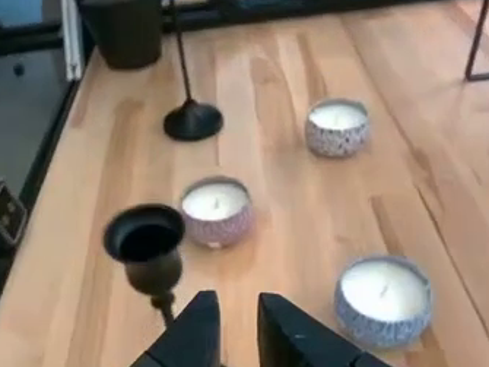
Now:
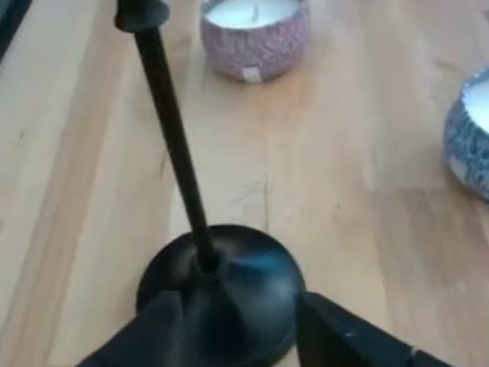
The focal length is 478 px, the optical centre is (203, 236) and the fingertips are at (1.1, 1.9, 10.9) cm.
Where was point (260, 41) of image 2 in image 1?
[220, 228]
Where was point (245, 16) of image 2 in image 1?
[210, 206]
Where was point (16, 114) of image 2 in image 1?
[46, 268]
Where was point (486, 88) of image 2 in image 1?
[356, 272]
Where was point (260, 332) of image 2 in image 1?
out of view
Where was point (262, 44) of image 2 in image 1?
[221, 230]
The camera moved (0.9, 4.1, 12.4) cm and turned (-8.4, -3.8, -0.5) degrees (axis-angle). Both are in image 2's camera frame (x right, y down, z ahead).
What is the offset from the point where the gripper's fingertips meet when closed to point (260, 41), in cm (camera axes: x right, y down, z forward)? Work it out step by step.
In image 1: (220, 228)
Lens distortion: small
Corrected for the turn = (220, 228) rotated by (8.4, 3.8, 0.5) degrees = (253, 157)
Parallax in y = 157 - 41 = 116 px
Pixels from centre = 157 - 236 = -79 px
Depth = (focal length * move down - pixels from centre * move ahead) / parallax = (478 * 4.1 - (-79) * 12.4) / 116 = (1959.8 - (-979.6)) / 116 = 2939.4 / 116 = 25.3 cm
Right of the camera = (x - centre x) * depth / focal length = (260 - 203) * 25.3 / 478 = 3.0 cm
Down from the camera = (y - centre y) * depth / focal length = (41 - 236) * 25.3 / 478 = -10.3 cm
Offset = (right, down, depth) - fingertips = (3.0, -10.3, 25.3) - (1.1, 1.9, 10.9) = (1.9, -12.2, 14.4) cm
Between the fingers? no
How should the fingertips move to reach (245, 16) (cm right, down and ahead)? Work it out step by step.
In image 1: (210, 206)
Lens distortion: small
Corrected for the turn = (210, 206) rotated by (8.4, 3.8, 0.5) degrees = (243, 134)
Parallax in y = 134 - 16 = 118 px
Pixels from centre = 134 - 236 = -102 px
Depth = (focal length * move down - pixels from centre * move ahead) / parallax = (478 * 4.1 - (-102) * 12.4) / 118 = (1959.8 - (-1264.8)) / 118 = 3224.6 / 118 = 27.3 cm
Right of the camera = (x - centre x) * depth / focal length = (245 - 203) * 27.3 / 478 = 2.4 cm
Down from the camera = (y - centre y) * depth / focal length = (16 - 236) * 27.3 / 478 = -12.6 cm
Offset = (right, down, depth) - fingertips = (2.4, -12.6, 27.3) - (1.1, 1.9, 10.9) = (1.3, -14.5, 16.4) cm
Between the fingers? no
